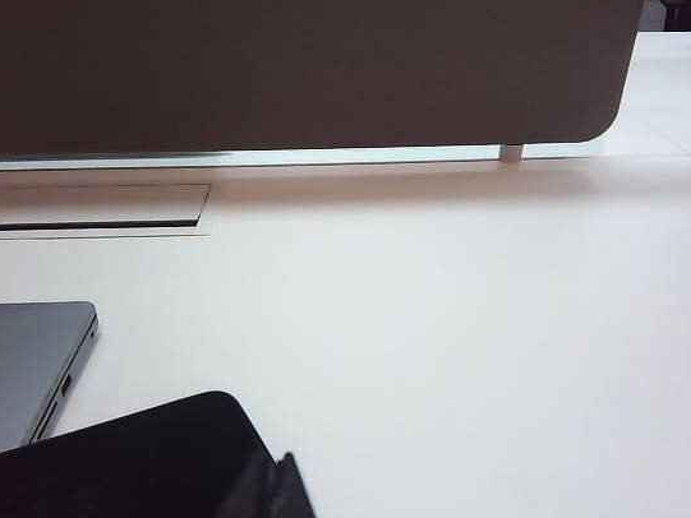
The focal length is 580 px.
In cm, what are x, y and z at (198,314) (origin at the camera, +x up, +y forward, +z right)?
(-3.8, 40.0, -10.2)

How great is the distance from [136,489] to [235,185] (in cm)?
38.1

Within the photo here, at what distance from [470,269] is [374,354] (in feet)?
0.421

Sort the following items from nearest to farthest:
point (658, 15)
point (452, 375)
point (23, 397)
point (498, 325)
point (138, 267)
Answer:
point (23, 397)
point (452, 375)
point (498, 325)
point (138, 267)
point (658, 15)

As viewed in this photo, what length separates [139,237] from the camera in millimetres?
496

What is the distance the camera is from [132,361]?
1.169ft

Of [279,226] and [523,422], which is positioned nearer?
[523,422]

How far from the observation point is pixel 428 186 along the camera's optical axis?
59.4 centimetres

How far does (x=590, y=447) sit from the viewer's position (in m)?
0.303

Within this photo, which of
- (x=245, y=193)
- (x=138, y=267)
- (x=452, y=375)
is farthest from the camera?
(x=245, y=193)

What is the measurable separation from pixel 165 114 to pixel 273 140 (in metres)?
0.112

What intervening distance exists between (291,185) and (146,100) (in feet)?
0.548

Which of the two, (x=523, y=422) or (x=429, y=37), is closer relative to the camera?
(x=523, y=422)

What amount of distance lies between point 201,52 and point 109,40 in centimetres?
8.5

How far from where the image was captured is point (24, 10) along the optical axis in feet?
1.714

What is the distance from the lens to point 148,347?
369mm

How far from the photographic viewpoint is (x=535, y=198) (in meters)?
0.569

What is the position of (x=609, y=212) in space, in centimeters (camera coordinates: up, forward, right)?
(4.3, 54.0, 24.2)

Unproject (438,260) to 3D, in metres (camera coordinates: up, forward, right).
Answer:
(-0.001, 0.464, 0.074)

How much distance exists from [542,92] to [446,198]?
5.87 inches

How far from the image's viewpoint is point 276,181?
603 mm

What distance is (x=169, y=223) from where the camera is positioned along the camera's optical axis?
523 mm
